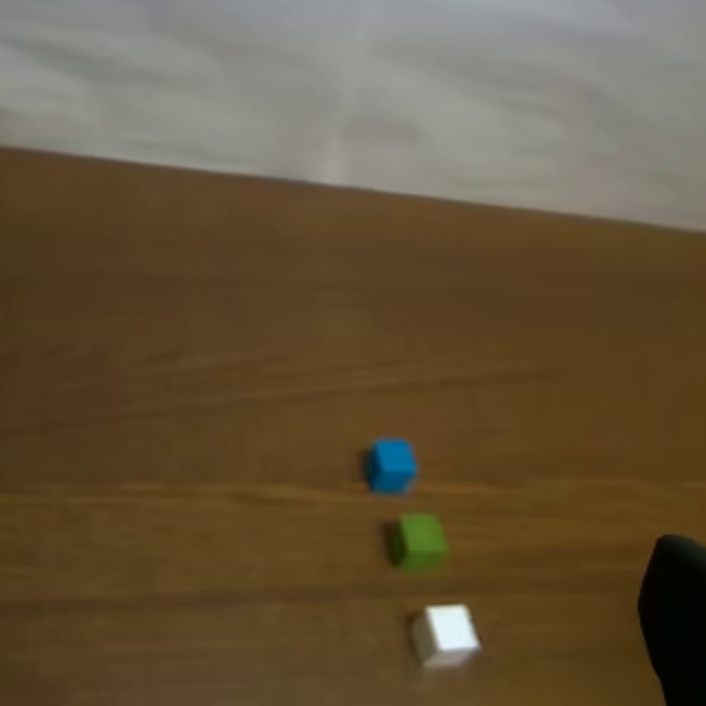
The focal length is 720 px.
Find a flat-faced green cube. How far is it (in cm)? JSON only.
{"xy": [416, 537], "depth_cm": 45.9}
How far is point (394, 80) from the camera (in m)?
0.725
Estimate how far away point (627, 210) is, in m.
0.906
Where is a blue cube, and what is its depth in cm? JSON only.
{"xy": [390, 471], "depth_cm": 49.9}
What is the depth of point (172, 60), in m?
0.675
